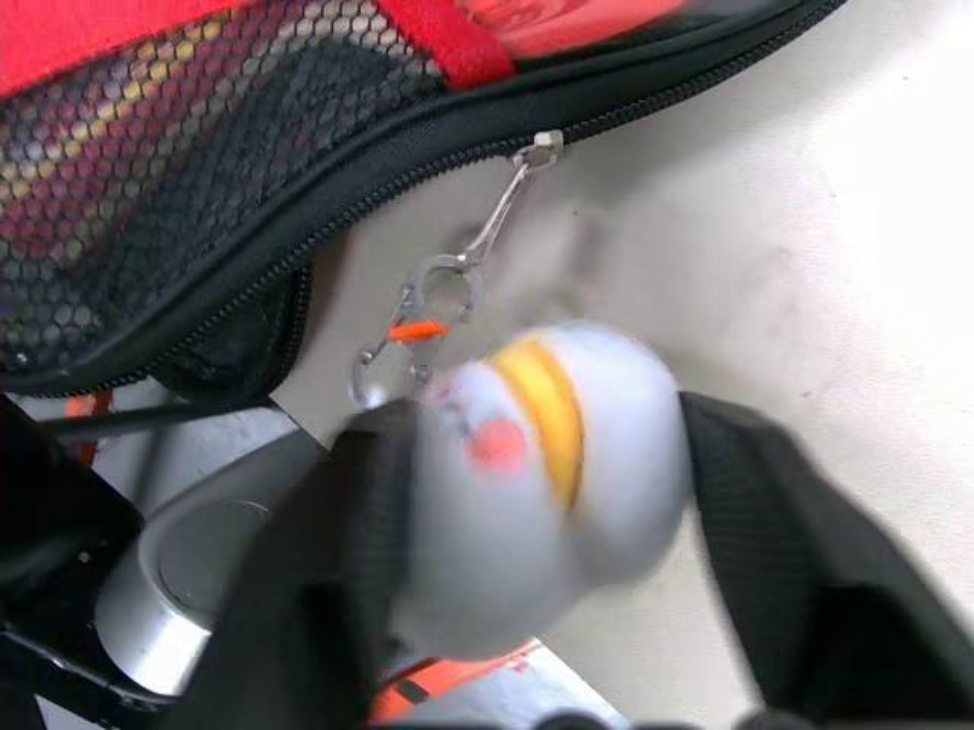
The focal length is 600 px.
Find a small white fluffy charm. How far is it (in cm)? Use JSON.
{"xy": [553, 457], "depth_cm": 8.5}
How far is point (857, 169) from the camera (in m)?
0.133
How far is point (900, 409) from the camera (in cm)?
12.8
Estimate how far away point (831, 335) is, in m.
0.131
